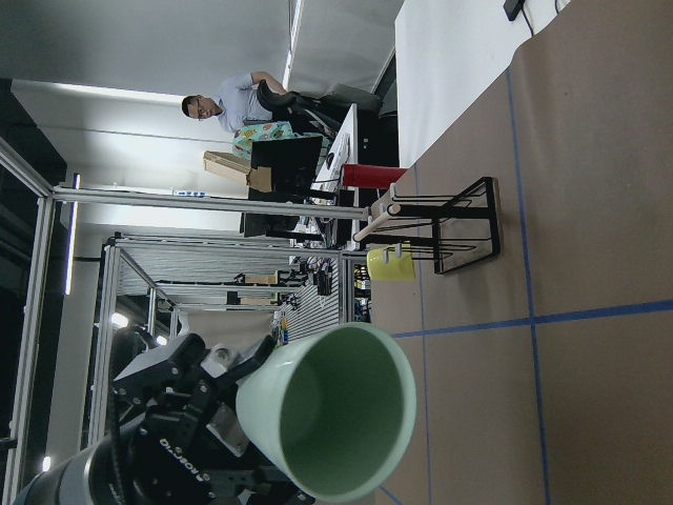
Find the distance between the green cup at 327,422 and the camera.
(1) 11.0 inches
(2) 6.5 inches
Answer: 1
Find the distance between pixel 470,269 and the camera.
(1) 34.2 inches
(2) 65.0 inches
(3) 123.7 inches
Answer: 1
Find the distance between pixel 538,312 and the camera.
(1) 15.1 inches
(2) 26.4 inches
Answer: 2
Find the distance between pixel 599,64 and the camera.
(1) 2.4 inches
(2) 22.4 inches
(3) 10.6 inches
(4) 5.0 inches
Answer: 2
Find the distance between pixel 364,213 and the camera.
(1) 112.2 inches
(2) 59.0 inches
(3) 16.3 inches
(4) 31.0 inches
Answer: 2
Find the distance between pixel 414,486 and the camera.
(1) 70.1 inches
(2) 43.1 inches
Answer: 2
